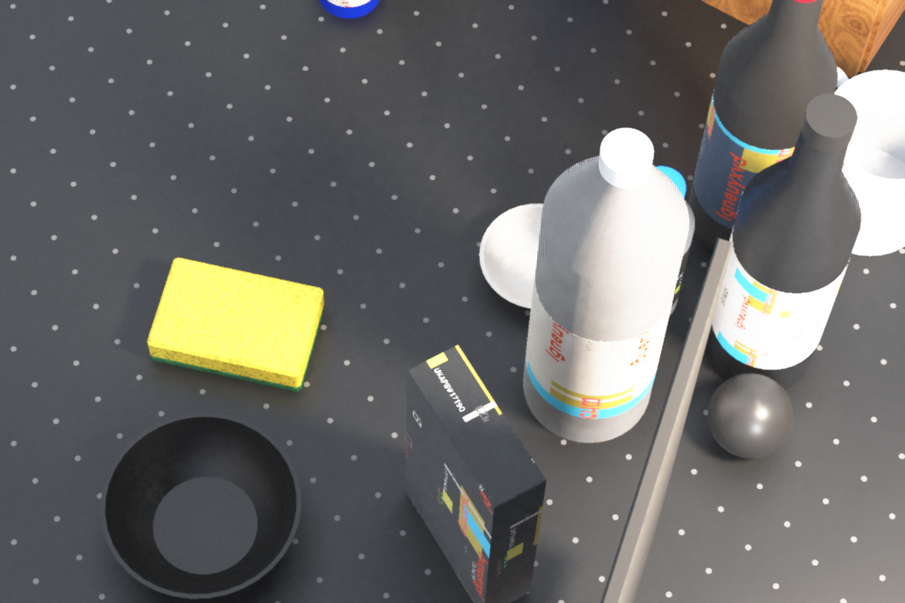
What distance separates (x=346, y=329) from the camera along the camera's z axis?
5.213 feet

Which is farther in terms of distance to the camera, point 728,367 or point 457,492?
point 728,367

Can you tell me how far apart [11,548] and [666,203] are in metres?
0.501

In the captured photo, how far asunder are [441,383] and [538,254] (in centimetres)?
10.5

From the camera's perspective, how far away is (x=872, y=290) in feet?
5.286

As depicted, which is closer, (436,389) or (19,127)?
(436,389)

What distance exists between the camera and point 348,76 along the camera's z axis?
168.3 centimetres

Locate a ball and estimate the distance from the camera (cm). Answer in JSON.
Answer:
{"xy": [750, 415], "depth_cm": 150.6}

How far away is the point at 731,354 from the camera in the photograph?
5.056 ft

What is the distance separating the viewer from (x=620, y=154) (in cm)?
129.6

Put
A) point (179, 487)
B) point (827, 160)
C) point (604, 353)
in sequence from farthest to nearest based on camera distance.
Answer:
point (179, 487)
point (604, 353)
point (827, 160)

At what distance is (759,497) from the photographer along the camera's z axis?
1538 mm

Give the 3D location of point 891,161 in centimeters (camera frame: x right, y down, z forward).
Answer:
(31.7, -10.1, 165.5)

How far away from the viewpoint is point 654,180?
132.4 centimetres

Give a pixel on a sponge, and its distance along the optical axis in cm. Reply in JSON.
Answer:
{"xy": [237, 324], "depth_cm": 155.9}

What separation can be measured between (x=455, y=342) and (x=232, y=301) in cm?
15.7

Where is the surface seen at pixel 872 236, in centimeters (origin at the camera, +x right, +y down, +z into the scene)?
(29.3, -4.5, 160.0)

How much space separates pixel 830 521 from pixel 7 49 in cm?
68.8

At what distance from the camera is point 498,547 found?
1.391 m
